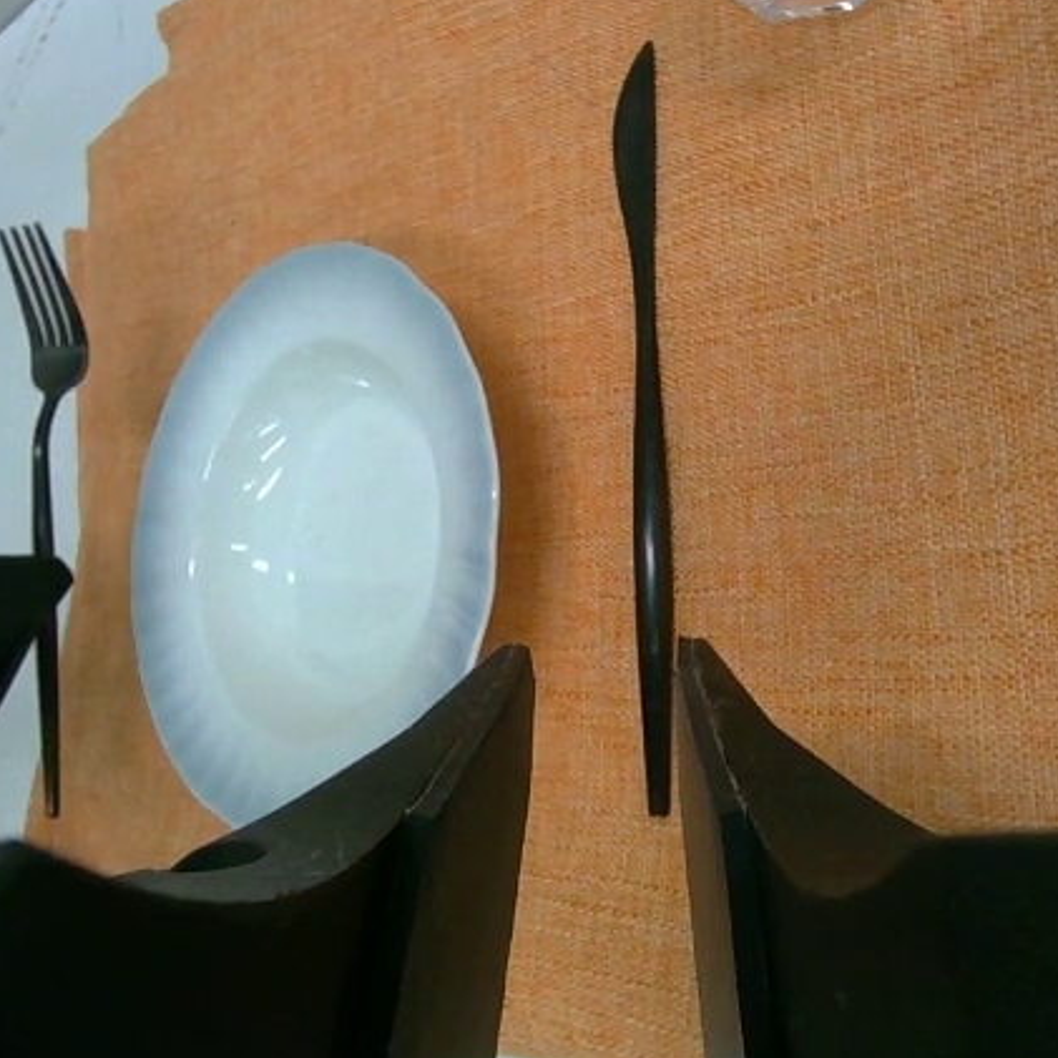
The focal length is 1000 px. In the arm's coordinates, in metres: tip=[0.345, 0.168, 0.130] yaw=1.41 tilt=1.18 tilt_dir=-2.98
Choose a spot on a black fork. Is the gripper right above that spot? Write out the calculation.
Black fork: pixel (61, 353)
Where the gripper would land: (866, 683)
Offset right in the image ≈ -0.283 m
Offset up in the image ≈ 0.129 m
Image right, in the arm's axes = (cos(yaw), sin(yaw)) = (cos(1.41), sin(1.41)) = (0.160, 0.987)
Image up, in the arm's axes = (-sin(yaw), cos(yaw)) = (-0.987, 0.160)
Move = offset right × image right + offset up × image up = -0.283 × (0.160, 0.987) + 0.129 × (-0.987, 0.160) = (-0.173, -0.259) m
New position = tip + move = (0.345, 0.168) + (-0.173, -0.259) = (0.172, -0.091) m
Length of the move = √((-0.173)² + (-0.259)²) = 0.311 m
Lined up (within 0.02 m)? 0.311 ≥ 0.02, so no
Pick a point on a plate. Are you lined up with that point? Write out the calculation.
Plate: pixel (317, 513)
Where the gripper would land: (866, 683)
Offset right in the image ≈ -0.187 m
Offset up in the image ≈ 0.063 m
Image right, in the arm's axes = (cos(yaw), sin(yaw)) = (cos(1.41), sin(1.41)) = (0.160, 0.987)
Image up, in the arm's axes = (-sin(yaw), cos(yaw)) = (-0.987, 0.160)
Move = offset right × image right + offset up × image up = -0.187 × (0.160, 0.987) + 0.063 × (-0.987, 0.160) = (-0.092, -0.174) m
New position = tip + move = (0.345, 0.168) + (-0.092, -0.174) = (0.253, -0.006) m
Length of the move = √((-0.092)² + (-0.174)²) = 0.197 m
Lined up (within 0.02 m)? 0.197 ≥ 0.02, so no
